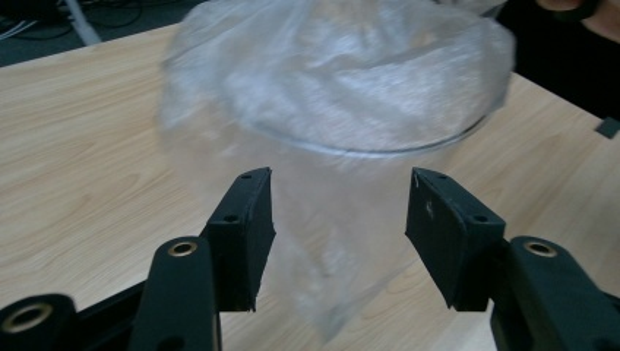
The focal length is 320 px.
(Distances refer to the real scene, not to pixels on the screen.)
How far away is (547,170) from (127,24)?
1.918 m

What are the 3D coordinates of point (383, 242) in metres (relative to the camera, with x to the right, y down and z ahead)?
(0.064, 0.058, 0.277)

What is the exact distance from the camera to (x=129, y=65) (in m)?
0.395

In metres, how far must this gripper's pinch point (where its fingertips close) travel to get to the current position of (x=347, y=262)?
0.164

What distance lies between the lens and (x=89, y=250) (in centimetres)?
24.8

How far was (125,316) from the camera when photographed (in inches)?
2.38

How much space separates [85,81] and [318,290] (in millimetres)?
356

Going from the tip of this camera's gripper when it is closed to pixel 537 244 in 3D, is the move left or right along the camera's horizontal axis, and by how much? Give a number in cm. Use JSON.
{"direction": "right", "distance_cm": 3.7}

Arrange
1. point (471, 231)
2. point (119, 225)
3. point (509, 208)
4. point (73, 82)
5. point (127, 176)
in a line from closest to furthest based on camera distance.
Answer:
point (471, 231), point (119, 225), point (127, 176), point (509, 208), point (73, 82)

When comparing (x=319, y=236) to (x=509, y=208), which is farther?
(x=509, y=208)

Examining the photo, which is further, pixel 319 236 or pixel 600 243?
pixel 600 243

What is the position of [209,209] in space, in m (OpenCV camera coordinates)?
(-0.089, 0.030, 0.281)

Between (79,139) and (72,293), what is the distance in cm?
15.9

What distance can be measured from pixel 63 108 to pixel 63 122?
0.022 metres

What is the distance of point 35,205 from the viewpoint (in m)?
0.267

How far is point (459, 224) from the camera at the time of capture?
7.1 cm

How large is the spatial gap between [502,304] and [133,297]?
75 mm

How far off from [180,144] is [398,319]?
10.09 inches

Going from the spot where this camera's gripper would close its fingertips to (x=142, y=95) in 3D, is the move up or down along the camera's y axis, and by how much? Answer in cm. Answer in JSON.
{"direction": "up", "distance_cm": 10.0}

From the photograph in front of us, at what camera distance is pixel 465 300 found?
2.93 inches

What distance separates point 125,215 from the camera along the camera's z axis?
27.0 centimetres

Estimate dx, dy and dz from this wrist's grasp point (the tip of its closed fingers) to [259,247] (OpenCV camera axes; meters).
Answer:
(-0.023, 0.012, -0.029)

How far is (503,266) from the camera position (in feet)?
0.218

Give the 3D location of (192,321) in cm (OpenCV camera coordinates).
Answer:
(-1.7, 2.1, 4.7)

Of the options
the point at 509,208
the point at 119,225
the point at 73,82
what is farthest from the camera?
the point at 73,82

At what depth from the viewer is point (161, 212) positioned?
0.274 m

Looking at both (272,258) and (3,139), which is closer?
(272,258)
